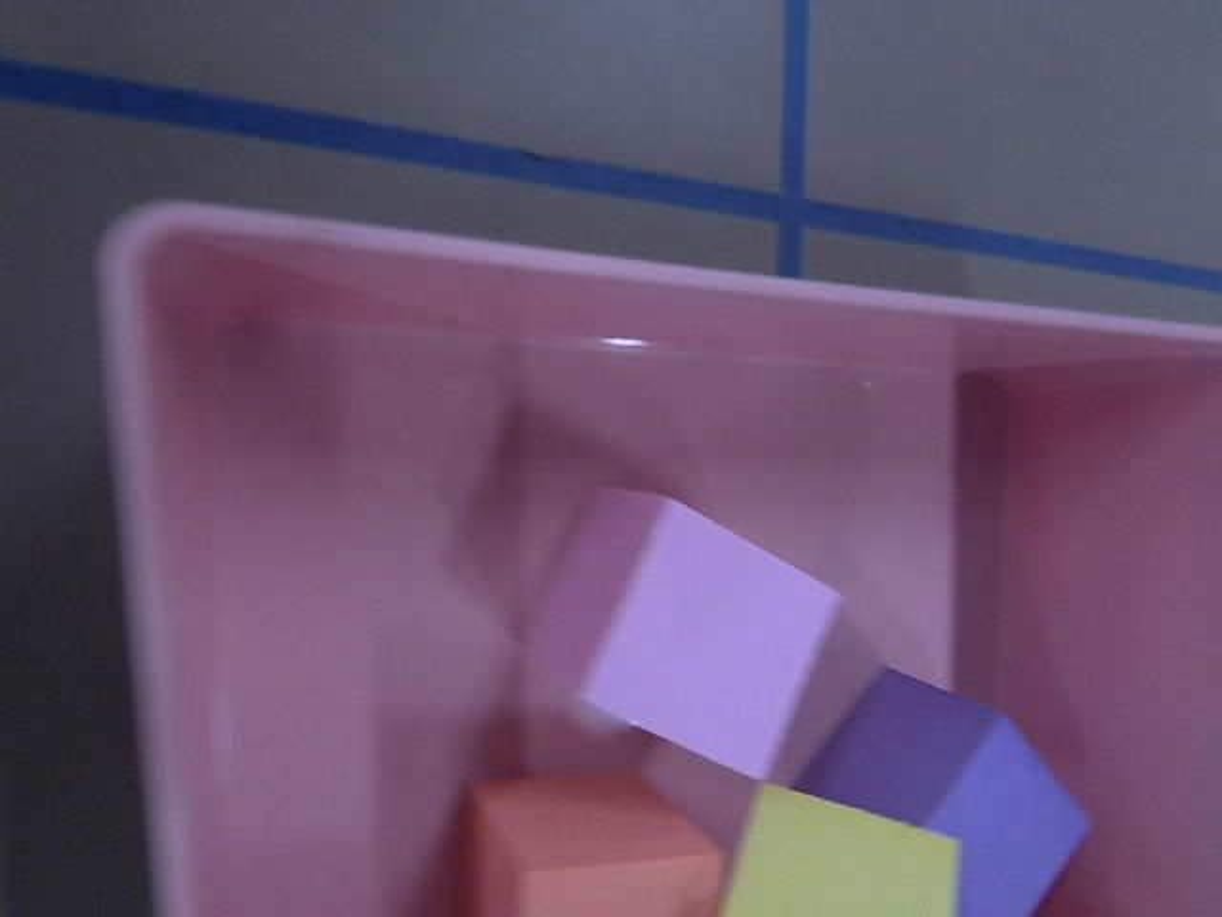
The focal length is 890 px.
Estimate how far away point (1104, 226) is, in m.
0.378
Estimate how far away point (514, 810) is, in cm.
27.3
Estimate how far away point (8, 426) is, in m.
0.244
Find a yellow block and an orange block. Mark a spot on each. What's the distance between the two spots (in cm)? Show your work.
Yellow block: at (816, 858), depth ≈ 23.6 cm
Orange block: at (596, 845), depth ≈ 25.4 cm
Gap in the image plane ≈ 5.9 cm
Depth gap = 25.4 − 23.6 = 1.8 cm
Straight-line distance = √(gap in the image plane² + depth gap²) = √(5.9² + 1.8²) = 6.2 cm
